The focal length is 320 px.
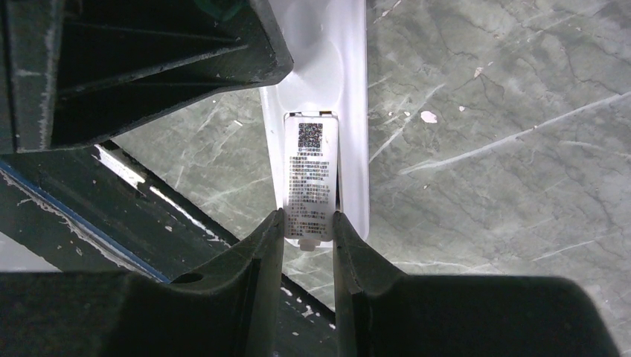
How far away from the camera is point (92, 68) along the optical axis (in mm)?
63

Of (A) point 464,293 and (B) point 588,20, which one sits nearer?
(A) point 464,293

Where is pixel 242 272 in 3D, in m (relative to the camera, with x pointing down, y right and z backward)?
(0.023, -0.019, -0.077)

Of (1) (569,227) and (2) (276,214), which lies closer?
(2) (276,214)

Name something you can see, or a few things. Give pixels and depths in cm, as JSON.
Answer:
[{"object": "labelled cover", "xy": [309, 171], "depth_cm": 14.1}]

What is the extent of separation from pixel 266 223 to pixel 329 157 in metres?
0.039

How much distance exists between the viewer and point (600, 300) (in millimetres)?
188

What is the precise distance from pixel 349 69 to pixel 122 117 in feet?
0.289

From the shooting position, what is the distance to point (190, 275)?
75mm

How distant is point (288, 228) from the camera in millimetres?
145

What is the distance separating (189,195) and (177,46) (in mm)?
137

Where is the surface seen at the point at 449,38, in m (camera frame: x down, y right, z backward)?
(-0.061, 0.056, -0.141)

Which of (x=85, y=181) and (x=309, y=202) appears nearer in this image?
(x=309, y=202)

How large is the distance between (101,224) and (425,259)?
21.4 centimetres

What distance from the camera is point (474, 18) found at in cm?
13.6

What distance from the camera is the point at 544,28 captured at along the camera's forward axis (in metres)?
0.134

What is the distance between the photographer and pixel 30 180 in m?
0.208

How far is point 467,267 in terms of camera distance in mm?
191
